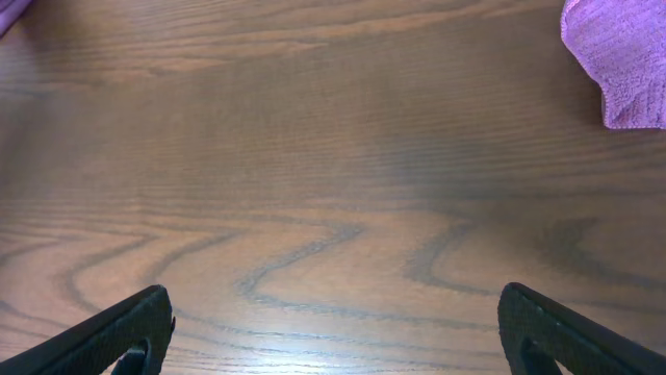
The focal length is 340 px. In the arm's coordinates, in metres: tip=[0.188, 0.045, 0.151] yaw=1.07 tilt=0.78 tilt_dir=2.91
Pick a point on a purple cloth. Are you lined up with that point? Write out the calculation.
Purple cloth: at (614, 29)
Spot straight below the gripper: (388, 302)
Offset right in the image ≈ 0.174 m
Offset up in the image ≈ 0.190 m
Image right, in the arm's axes = (cos(yaw), sin(yaw)) = (cos(1.07), sin(1.07)) = (0.480, 0.877)
Image up, in the arm's axes = (-sin(yaw), cos(yaw)) = (-0.877, 0.480)
Move = offset right × image right + offset up × image up = 0.174 × (0.480, 0.877) + 0.190 × (-0.877, 0.480) = (-0.083, 0.244) m
Target = tip + move = (0.188, 0.045) + (-0.083, 0.244) = (0.105, 0.289) m
Distance to move = √((-0.083)² + 0.244²) = 0.258 m
Lined up (within 0.02 m)? 0.258 ≥ 0.02, so no
